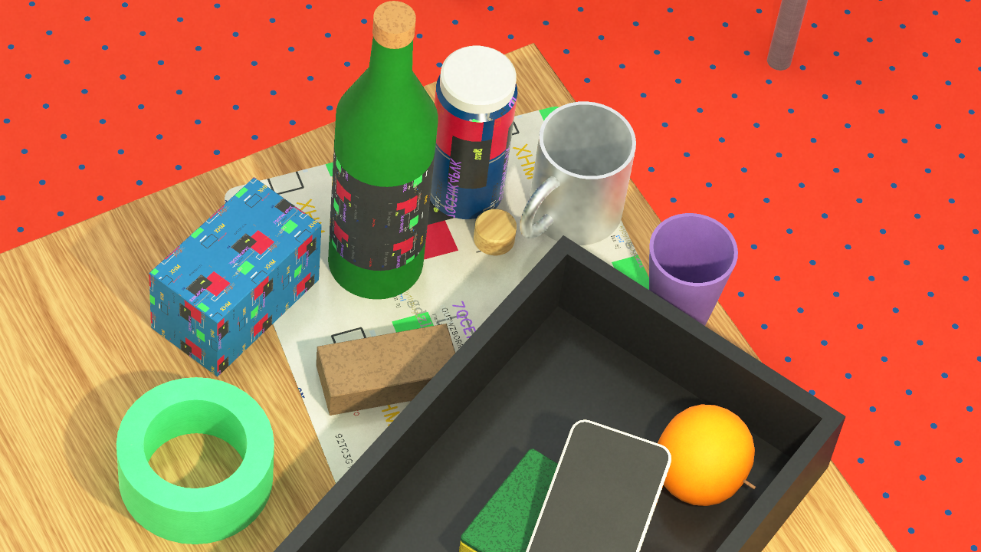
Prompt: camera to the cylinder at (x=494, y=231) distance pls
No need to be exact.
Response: 2.2 m

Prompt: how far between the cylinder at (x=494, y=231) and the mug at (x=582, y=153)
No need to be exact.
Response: 0.1 m

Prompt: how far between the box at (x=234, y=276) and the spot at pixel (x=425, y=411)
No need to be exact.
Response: 0.2 m

